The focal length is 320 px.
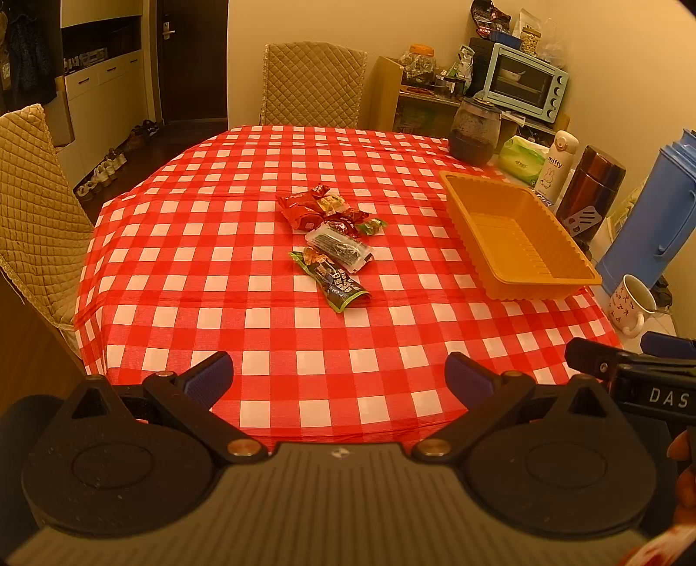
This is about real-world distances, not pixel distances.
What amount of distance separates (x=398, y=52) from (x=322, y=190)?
48.74 inches

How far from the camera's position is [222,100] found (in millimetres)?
2687

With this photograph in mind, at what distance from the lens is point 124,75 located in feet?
6.294

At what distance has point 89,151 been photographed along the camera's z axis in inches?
69.10

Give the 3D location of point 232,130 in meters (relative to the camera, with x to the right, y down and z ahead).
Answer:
(-0.273, -0.373, 0.752)

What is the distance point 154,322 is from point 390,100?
4.022 ft

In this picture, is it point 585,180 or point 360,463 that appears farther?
point 585,180

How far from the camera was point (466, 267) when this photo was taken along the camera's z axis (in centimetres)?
45.3

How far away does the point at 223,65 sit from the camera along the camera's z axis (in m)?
2.447

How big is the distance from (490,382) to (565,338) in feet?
1.281

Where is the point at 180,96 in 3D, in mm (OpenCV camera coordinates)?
(-1581, -1778, 2620)

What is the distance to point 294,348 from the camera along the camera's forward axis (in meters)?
0.329

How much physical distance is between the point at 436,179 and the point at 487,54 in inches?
38.70

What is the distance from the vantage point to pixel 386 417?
11.17 inches

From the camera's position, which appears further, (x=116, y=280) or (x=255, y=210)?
(x=255, y=210)

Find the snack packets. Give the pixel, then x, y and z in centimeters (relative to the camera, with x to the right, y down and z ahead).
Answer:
(331, 237), at (-0.9, -5.1, 43.5)

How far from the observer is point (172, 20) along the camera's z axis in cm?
205.5

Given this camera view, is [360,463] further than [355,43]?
No
